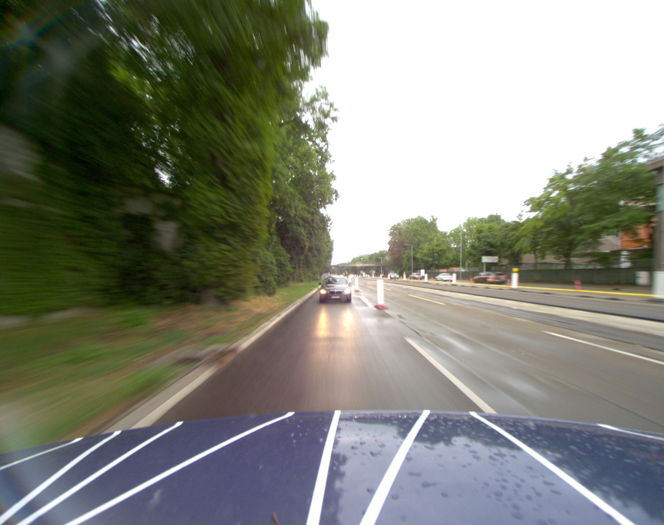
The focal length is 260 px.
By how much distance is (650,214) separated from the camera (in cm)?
2298

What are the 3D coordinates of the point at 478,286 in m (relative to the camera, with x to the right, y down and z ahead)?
(10.18, 1.70, 17.90)

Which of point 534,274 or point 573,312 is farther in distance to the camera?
point 534,274

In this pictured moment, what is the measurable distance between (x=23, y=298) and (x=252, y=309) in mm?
5813

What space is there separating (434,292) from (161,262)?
1368 cm

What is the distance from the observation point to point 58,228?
644 centimetres

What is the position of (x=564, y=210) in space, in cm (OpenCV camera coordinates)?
(2336, -518, 2615)

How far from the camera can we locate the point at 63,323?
656 cm

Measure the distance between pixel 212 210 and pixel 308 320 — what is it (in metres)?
4.74

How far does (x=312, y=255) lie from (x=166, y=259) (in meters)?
32.8

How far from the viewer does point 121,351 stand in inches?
200

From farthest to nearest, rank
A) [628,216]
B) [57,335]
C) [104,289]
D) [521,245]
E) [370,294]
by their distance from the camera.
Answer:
[521,245] > [628,216] > [370,294] > [104,289] > [57,335]

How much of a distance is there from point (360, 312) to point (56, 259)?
8151mm

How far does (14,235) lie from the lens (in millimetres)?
5715

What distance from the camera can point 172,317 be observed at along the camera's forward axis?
24.8 feet

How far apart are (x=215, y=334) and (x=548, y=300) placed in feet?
42.0

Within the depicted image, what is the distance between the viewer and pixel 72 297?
22.0 ft

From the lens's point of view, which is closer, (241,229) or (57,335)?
(57,335)

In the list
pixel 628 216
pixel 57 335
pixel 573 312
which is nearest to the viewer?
pixel 57 335

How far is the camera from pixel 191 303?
9.65m

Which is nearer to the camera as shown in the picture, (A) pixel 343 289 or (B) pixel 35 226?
(B) pixel 35 226

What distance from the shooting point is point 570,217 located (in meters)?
28.5

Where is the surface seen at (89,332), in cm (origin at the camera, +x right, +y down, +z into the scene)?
(-503, 147, 552)
